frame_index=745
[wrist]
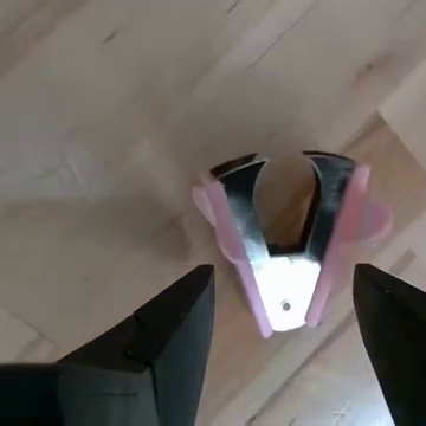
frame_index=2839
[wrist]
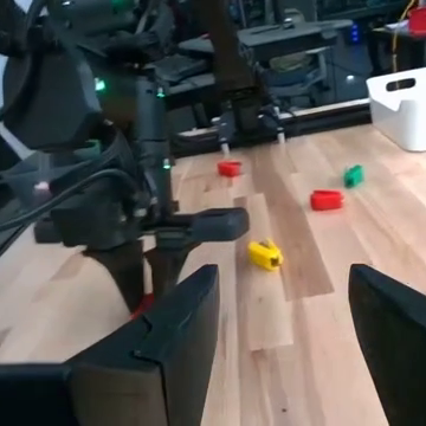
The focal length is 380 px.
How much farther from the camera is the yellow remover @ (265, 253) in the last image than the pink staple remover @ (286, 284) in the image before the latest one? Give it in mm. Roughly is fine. 265
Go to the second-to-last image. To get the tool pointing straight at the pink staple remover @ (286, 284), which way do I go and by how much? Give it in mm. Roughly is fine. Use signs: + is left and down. (0, 4)
